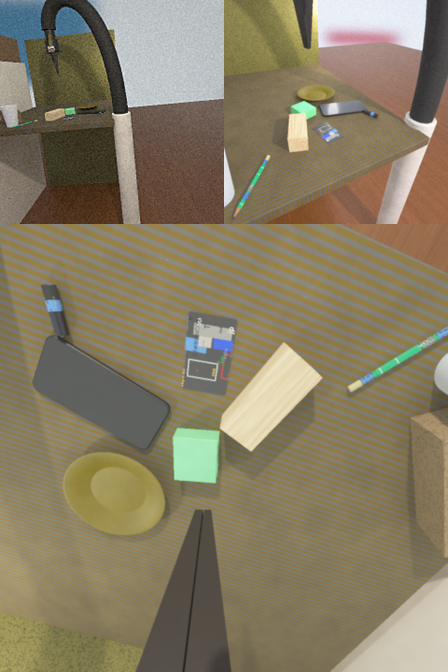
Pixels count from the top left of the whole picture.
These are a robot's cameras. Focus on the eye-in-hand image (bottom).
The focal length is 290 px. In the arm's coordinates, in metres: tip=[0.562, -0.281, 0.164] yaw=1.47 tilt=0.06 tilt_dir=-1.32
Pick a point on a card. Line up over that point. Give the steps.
Card: at (208, 352)
Where the gripper would land: (226, 389)
Offset right in the image ~ -0.021 m
Offset up in the image ~ 0.043 m
Image right, in the arm's axes = (cos(yaw), sin(yaw)) = (cos(1.47), sin(1.47)) = (0.101, 0.995)
Image up, in the arm's axes = (-sin(yaw), cos(yaw)) = (-0.995, 0.101)
Move = offset right * image right + offset up * image up = -0.021 * (0.101, 0.995) + 0.043 * (-0.995, 0.101) = (-0.045, -0.017) m
New position = tip + move = (0.562, -0.281) + (-0.045, -0.017) = (0.517, -0.298) m
Distance to move = sqrt((-0.045)**2 + (-0.017)**2) = 0.048 m
Lined up already (within 0.02 m)? 0.048 >= 0.02, so no
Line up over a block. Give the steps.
Block: at (269, 396)
Where the gripper would land: (226, 389)
Offset right in the image ~ 0.047 m
Offset up in the image ~ 0.005 m, ignoring height (the point only appears below the landing spot because of the viewpoint)
Image right, in the arm's axes = (cos(yaw), sin(yaw)) = (cos(1.47), sin(1.47)) = (0.101, 0.995)
Image up, in the arm's axes = (-sin(yaw), cos(yaw)) = (-0.995, 0.101)
Move = offset right * image right + offset up * image up = 0.047 * (0.101, 0.995) + 0.005 * (-0.995, 0.101) = (0.000, 0.047) m
New position = tip + move = (0.562, -0.281) + (0.000, 0.047) = (0.562, -0.234) m
Distance to move = sqrt(0.000**2 + 0.047**2) = 0.047 m
Lined up already (within 0.02 m)? 0.047 >= 0.02, so no
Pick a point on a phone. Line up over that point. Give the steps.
Phone: at (98, 392)
Where the gripper would land: (226, 389)
Offset right in the image ~ -0.156 m
Offset up in the image ~ -0.005 m
Image right, in the arm's axes = (cos(yaw), sin(yaw)) = (cos(1.47), sin(1.47)) = (0.101, 0.995)
Image up, in the arm's axes = (-sin(yaw), cos(yaw)) = (-0.995, 0.101)
Move = offset right * image right + offset up * image up = -0.156 * (0.101, 0.995) + (-0.005) * (-0.995, 0.101) = (-0.011, -0.156) m
New position = tip + move = (0.562, -0.281) + (-0.011, -0.156) = (0.551, -0.437) m
Distance to move = sqrt((-0.011)**2 + (-0.156)**2) = 0.156 m
Lined up already (within 0.02 m)? 0.156 >= 0.02, so no
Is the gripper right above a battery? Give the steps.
Battery: at (56, 310)
Where the gripper would land: (226, 389)
Offset right in the image ~ -0.182 m
Offset up in the image ~ 0.087 m
Image right, in the arm's axes = (cos(yaw), sin(yaw)) = (cos(1.47), sin(1.47)) = (0.101, 0.995)
Image up, in the arm's axes = (-sin(yaw), cos(yaw)) = (-0.995, 0.101)
Move = offset right * image right + offset up * image up = -0.182 * (0.101, 0.995) + 0.087 * (-0.995, 0.101) = (-0.105, -0.172) m
New position = tip + move = (0.562, -0.281) + (-0.105, -0.172) = (0.457, -0.453) m
Distance to move = sqrt((-0.105)**2 + (-0.172)**2) = 0.202 m
Lined up (within 0.02 m)? 0.202 >= 0.02, so no
